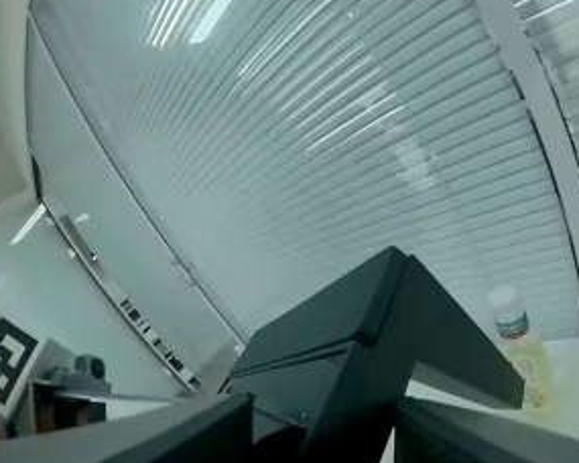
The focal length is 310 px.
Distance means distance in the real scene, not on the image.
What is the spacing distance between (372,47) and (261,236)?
0.497 metres

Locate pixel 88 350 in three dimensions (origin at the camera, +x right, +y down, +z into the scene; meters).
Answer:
(-1.836, 1.025, 2.442)

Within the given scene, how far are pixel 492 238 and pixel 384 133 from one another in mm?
243

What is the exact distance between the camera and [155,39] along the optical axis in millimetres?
650

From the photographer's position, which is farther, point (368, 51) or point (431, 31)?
point (368, 51)

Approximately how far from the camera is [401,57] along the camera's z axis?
15.28 inches

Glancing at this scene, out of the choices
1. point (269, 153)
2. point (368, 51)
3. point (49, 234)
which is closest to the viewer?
point (368, 51)

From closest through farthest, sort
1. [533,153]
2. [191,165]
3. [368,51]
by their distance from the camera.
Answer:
1. [533,153]
2. [368,51]
3. [191,165]

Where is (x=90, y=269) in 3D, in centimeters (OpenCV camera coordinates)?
(-185.5, 32.0, 263.9)

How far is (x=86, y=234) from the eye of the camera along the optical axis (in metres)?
1.805

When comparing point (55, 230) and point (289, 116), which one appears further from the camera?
point (55, 230)

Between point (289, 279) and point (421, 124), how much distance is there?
0.502m

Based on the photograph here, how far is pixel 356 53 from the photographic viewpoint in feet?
1.390

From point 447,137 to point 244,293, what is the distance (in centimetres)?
74.5

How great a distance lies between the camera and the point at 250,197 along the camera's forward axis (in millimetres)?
722

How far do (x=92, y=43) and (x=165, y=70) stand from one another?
15.36 inches

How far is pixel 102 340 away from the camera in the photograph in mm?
2541

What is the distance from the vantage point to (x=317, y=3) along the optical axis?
0.415 metres

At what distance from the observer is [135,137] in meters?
0.903

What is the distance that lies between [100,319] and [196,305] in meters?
2.024

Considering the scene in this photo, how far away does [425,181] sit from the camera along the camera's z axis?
0.455 metres

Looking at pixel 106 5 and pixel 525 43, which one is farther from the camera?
pixel 106 5

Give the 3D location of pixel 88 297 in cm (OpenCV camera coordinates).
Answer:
(-187.7, 57.7, 260.2)
